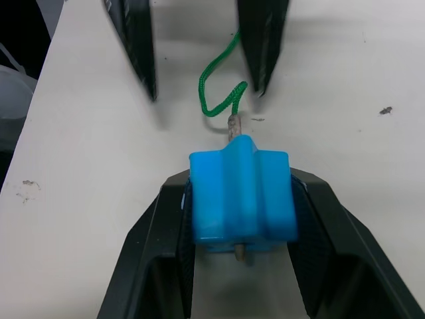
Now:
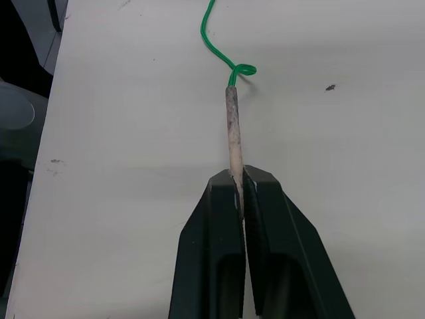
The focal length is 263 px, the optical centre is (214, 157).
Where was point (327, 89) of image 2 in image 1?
[381, 112]
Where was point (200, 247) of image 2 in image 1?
on the gripper
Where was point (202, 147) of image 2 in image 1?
hidden
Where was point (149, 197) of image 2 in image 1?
hidden
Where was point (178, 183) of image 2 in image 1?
hidden
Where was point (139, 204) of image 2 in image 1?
hidden
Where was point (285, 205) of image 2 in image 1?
on the gripper
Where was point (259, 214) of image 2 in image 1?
on the gripper
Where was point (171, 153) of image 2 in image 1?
hidden
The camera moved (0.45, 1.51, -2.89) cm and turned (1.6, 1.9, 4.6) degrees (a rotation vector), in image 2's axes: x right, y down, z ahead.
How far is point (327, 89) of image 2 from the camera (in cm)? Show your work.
Match in image 1: (381, 112)
Lens distortion: small
Corrected for the turn = (381, 112) rotated by (-1.6, -1.9, -4.6) degrees = (365, 108)
Shift in x = 365 − 327 = 38 px
Pixels from centre = 365 − 214 = 151 px
Depth = (focal length × move right − pixels from centre × move ahead) ÷ shift = (263 × 0.45 − 151 × (-2.89)) ÷ 38 = (118.35 − (-436.39)) ÷ 38 = 554.74 ÷ 38 = 14.6 cm
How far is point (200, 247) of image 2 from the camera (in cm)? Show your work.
Match in image 1: it moves with the camera, so can't triangulate
Depth ≈ 6.3 cm
